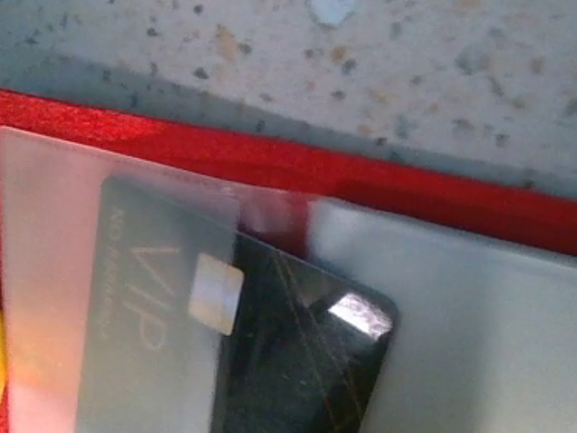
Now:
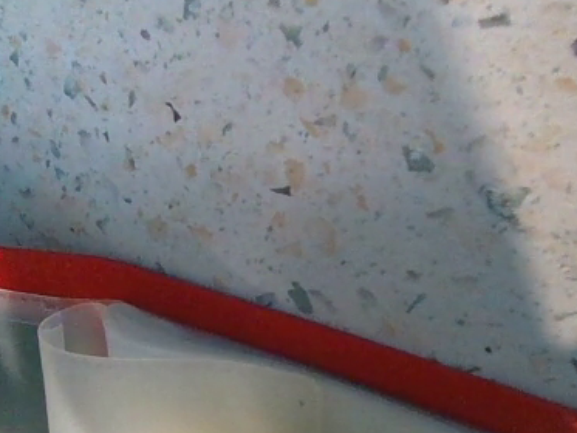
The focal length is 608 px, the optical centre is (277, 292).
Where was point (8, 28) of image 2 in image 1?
out of view
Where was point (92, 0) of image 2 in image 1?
out of view
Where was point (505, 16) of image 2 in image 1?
out of view
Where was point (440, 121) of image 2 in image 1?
out of view
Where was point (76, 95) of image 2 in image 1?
[476, 72]
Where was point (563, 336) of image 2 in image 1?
out of view
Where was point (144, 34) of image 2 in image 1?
out of view
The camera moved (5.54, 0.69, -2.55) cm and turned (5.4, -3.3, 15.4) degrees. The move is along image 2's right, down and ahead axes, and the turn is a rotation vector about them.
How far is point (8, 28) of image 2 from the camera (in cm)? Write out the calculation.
Same point in image 1: out of view, so can't triangulate
Estimated depth ≈ 10.5 cm
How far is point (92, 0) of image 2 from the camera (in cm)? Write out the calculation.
Same point in image 1: out of view, so can't triangulate
Estimated depth ≈ 9.4 cm
